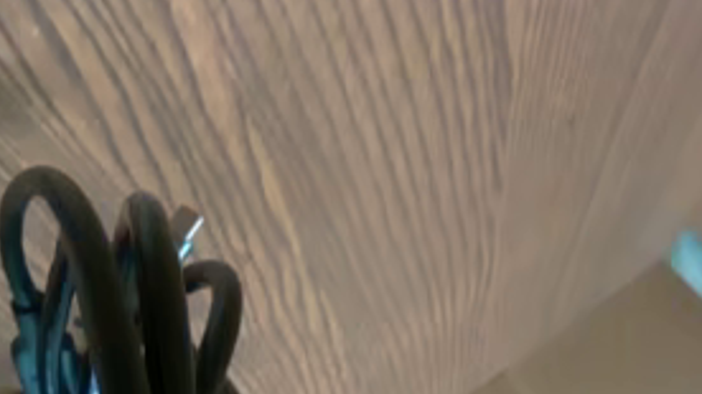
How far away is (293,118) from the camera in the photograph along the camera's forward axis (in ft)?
1.023

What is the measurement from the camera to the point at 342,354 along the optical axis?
55.6 cm

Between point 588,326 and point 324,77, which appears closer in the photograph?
point 324,77

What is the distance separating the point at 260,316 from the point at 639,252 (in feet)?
1.822

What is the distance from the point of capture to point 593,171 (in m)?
0.582

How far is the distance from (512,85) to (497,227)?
0.524 ft

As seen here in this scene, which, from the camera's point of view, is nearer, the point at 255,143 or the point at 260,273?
the point at 255,143

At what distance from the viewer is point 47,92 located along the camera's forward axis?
22.2 cm

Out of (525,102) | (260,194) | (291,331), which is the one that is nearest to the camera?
(260,194)

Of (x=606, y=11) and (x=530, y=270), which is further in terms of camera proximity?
(x=530, y=270)

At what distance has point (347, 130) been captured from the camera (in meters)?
0.343

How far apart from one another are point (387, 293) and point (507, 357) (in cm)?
41.4

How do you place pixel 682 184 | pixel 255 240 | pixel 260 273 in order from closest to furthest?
pixel 255 240
pixel 260 273
pixel 682 184

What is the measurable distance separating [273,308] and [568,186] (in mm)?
237

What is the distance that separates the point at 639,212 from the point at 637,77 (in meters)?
0.267

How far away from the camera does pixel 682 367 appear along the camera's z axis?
3.090ft

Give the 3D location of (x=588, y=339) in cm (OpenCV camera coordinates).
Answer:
(25.5, 15.9, 96.3)

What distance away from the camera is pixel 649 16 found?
0.449 metres

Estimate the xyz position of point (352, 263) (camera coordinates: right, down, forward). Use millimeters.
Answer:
(-1, 36, 449)

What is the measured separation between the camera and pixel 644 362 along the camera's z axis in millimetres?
948

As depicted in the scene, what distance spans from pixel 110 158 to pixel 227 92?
4.4 centimetres

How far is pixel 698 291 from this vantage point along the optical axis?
977 millimetres

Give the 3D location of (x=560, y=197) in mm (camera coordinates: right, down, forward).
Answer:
(133, 2, 584)
